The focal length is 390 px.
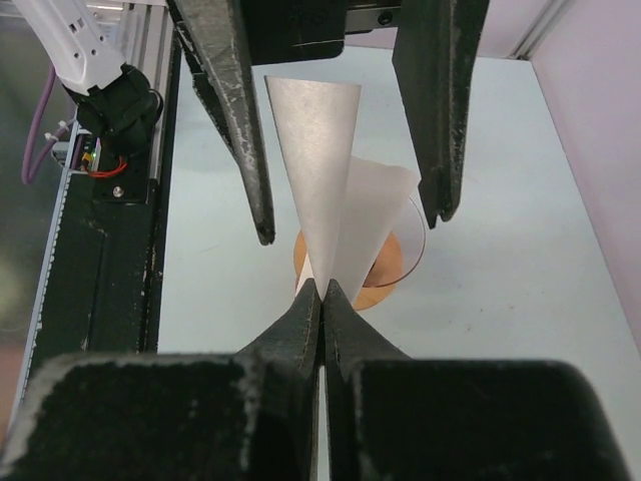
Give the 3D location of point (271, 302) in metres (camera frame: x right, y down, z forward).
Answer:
(-0.072, 0.081, 0.535)

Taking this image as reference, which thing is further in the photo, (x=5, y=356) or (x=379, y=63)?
(x=379, y=63)

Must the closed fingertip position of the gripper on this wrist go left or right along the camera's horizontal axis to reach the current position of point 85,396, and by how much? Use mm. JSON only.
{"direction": "left", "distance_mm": 19}

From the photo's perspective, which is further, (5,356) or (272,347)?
(5,356)

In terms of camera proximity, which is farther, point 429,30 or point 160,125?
point 160,125

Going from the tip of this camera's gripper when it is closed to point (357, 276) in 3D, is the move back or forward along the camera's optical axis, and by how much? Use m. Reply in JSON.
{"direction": "forward", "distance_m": 0.036}

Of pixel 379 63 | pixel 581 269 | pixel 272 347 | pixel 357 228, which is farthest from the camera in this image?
pixel 379 63

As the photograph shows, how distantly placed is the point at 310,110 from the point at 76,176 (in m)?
0.561

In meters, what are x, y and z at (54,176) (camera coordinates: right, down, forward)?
(-0.388, -0.095, 0.556)

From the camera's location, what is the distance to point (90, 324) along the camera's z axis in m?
0.485

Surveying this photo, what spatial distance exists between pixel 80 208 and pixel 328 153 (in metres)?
0.534

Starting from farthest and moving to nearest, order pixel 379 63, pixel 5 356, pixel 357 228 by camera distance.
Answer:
pixel 379 63
pixel 5 356
pixel 357 228

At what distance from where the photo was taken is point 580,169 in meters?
0.697

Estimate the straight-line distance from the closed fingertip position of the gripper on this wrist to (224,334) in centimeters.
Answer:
39.6

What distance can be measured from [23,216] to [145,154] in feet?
0.592

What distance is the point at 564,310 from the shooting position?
600 mm

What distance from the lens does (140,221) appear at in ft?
1.790

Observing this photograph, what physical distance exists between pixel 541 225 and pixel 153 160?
0.632m

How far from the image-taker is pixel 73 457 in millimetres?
30

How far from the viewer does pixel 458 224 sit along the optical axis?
62.9 cm

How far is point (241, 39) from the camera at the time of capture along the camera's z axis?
0.108 metres

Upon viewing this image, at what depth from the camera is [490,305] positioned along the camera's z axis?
58.4 cm

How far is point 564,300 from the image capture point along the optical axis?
60.6cm

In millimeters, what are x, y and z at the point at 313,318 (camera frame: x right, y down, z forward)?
(-3, 20, 105)

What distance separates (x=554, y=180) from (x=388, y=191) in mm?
630

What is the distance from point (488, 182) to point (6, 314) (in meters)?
0.727

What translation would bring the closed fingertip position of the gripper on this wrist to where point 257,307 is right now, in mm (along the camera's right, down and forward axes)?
(-89, 70, 380)
